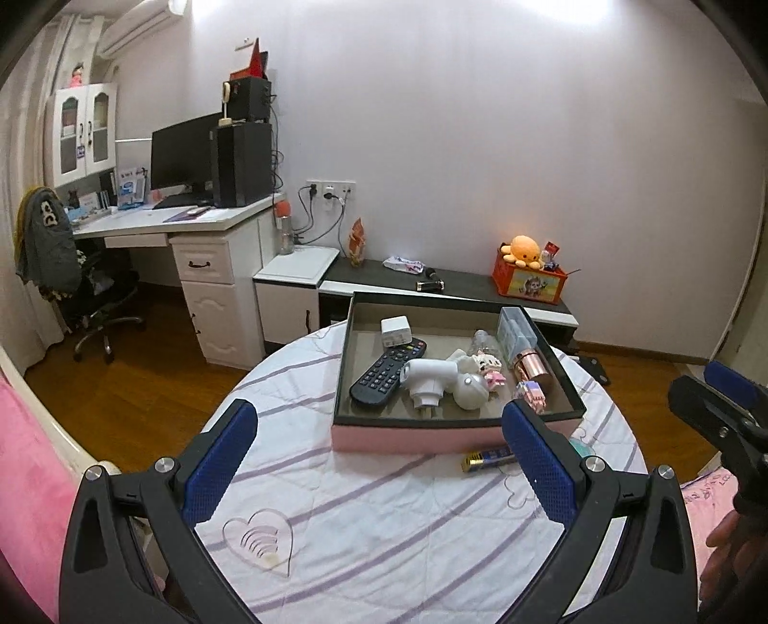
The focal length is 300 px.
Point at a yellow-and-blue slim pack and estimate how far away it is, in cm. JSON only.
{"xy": [487, 459], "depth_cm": 26.3}
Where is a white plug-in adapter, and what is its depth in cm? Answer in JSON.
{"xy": [427, 382], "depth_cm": 31.6}
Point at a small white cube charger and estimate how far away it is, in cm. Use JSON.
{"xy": [395, 330], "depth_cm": 40.3}
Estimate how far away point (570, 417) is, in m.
0.26
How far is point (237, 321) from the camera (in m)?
1.17
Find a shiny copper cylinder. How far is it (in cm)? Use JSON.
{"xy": [531, 365], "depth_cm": 35.1}
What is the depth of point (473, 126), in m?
1.09
